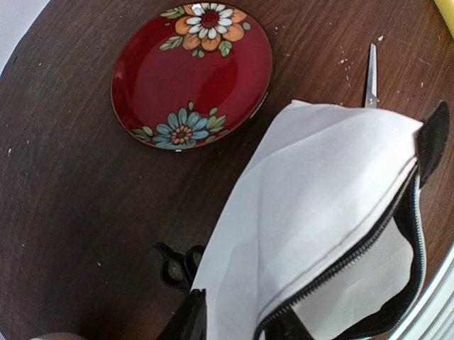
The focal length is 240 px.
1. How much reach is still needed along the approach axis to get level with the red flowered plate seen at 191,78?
16.0 centimeters
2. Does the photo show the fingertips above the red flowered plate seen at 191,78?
no
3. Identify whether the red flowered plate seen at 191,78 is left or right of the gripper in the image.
left
